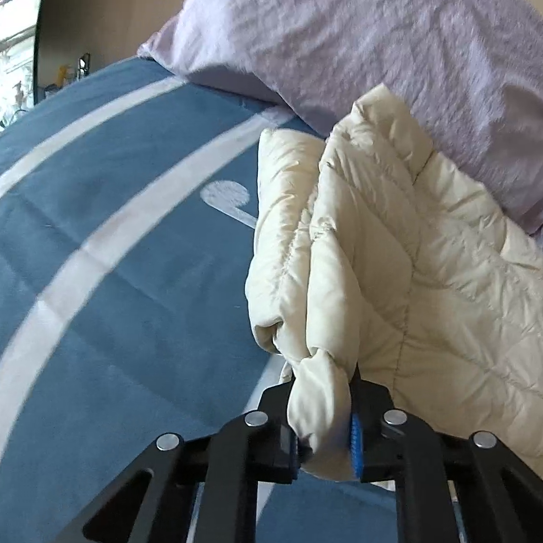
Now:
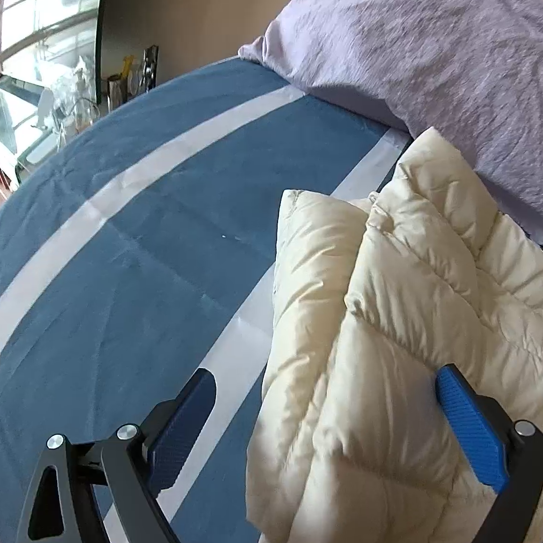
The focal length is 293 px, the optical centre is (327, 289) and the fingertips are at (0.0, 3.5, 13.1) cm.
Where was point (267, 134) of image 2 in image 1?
[126, 124]
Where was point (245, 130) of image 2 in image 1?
[105, 124]
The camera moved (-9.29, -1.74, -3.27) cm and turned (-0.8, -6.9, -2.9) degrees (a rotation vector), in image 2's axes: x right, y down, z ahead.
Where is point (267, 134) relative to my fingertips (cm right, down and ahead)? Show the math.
In image 1: (126, 124)
Lens distortion: too large to triangulate
Depth by eye ≈ 22.6 cm
Right of the camera ≈ -5.2 cm
Down from the camera ≈ -13.5 cm
From the fingertips = (right, down, depth) − fingertips = (-5.2, -13.5, 22.6) − (0.0, 3.5, 13.1) = (-5.2, -17.0, 9.5) cm
Is that point where the fingertips would close? no
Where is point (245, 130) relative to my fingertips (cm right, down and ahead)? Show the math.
In image 1: (105, 124)
Lens distortion: too large to triangulate
Depth by eye ≈ 21.8 cm
Right of the camera ≈ -7.1 cm
Down from the camera ≈ -13.7 cm
From the fingertips = (right, down, depth) − fingertips = (-7.1, -13.7, 21.8) − (0.0, 3.5, 13.1) = (-7.1, -17.2, 8.7) cm
Is that point where the fingertips would close? no
